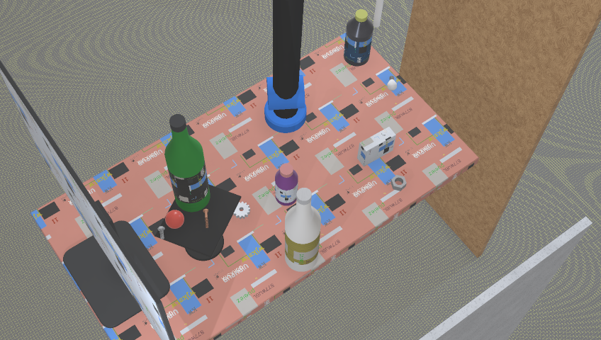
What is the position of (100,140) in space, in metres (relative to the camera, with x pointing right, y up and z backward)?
(-0.743, 0.109, -3.080)

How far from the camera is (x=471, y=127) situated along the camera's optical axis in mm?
2446

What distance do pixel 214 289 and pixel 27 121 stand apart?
21.30 inches

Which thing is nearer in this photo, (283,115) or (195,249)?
(195,249)

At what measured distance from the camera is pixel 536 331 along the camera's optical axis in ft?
8.994

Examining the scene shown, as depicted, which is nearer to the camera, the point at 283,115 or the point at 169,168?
the point at 169,168

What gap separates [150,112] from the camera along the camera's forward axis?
3.147 metres

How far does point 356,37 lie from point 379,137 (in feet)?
0.895

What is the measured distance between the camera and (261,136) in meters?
2.054

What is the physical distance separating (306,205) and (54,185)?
1.610 metres

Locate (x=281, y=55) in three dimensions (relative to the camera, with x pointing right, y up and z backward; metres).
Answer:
(-0.040, 0.244, -1.765)

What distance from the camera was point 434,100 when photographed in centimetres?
255.0

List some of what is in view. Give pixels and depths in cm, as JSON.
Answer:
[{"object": "monitor", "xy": [89, 253], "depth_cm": 187.8}, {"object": "bottle", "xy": [302, 233], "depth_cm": 170.9}]

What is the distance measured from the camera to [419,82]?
2568 millimetres

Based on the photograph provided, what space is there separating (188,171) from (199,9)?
189.4 cm

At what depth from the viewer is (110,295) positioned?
183.0 cm

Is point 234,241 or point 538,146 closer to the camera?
point 234,241

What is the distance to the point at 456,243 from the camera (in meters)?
2.897
